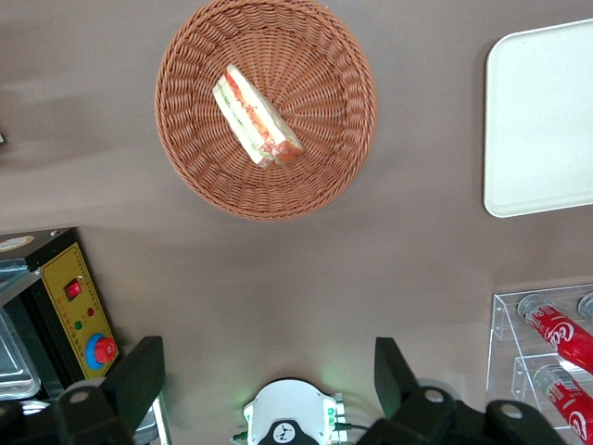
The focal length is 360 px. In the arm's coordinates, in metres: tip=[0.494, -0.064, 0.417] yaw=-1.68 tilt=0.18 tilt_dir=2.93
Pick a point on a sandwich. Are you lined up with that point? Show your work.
Sandwich: pixel (255, 116)
Where the gripper would land: (294, 171)
Gap right in the image ≈ -0.043 m
Gap up in the image ≈ 0.084 m
Image right, in the arm's axes = (cos(yaw), sin(yaw)) = (cos(-1.68), sin(-1.68)) = (-0.109, -0.994)
Image up, in the arm's axes = (-sin(yaw), cos(yaw)) = (0.994, -0.109)
Move = gap right × image right + gap up × image up = -0.043 × (-0.109, -0.994) + 0.084 × (0.994, -0.109) = (0.088, 0.034) m
Target = tip + move = (0.494, -0.064) + (0.088, 0.034) = (0.582, -0.030) m
Distance to move = √(0.088² + 0.034²) = 0.094 m
Lined up (within 0.02 m)? 0.094 ≥ 0.02, so no
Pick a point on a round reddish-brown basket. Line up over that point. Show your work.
Round reddish-brown basket: pixel (185, 167)
Where the gripper would land: (294, 171)
Gap right in the image ≈ -0.152 m
Gap up in the image ≈ 0.013 m
Image right, in the arm's axes = (cos(yaw), sin(yaw)) = (cos(-1.68), sin(-1.68)) = (-0.109, -0.994)
Image up, in the arm's axes = (-sin(yaw), cos(yaw)) = (0.994, -0.109)
Move = gap right × image right + gap up × image up = -0.152 × (-0.109, -0.994) + 0.013 × (0.994, -0.109) = (0.029, 0.150) m
Target = tip + move = (0.494, -0.064) + (0.029, 0.150) = (0.523, 0.086) m
Distance to move = √(0.029² + 0.150²) = 0.153 m
Lined up before the move (within 0.02 m)? 0.153 ≥ 0.02, so no
